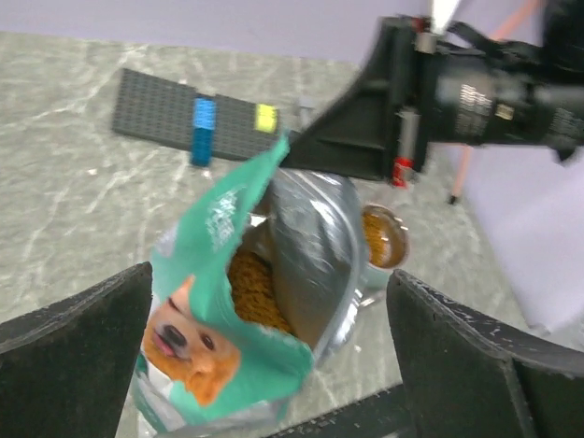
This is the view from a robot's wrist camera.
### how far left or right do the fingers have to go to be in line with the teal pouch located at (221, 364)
left 3.9 centimeters

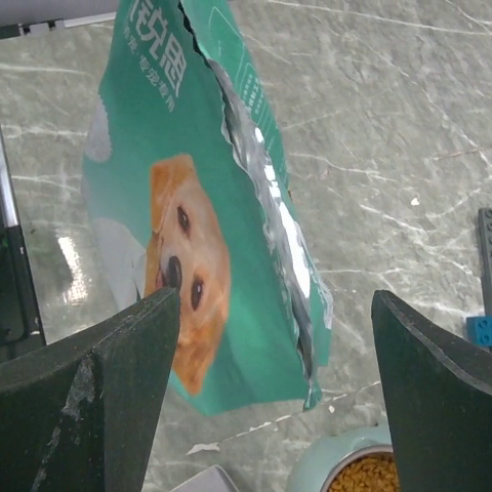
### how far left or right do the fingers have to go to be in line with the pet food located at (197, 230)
left 3.5 centimeters

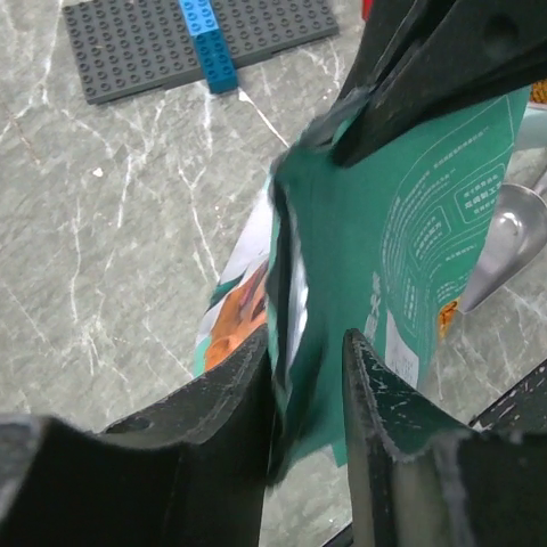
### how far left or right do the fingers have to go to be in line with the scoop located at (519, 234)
right 19.7 centimeters

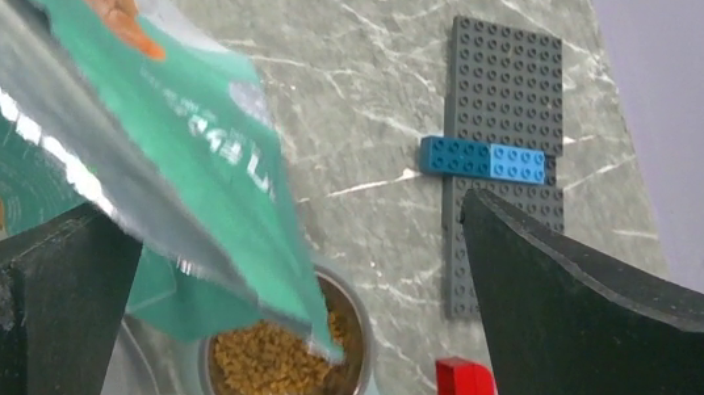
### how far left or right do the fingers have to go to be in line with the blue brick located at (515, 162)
right 18.9 centimeters

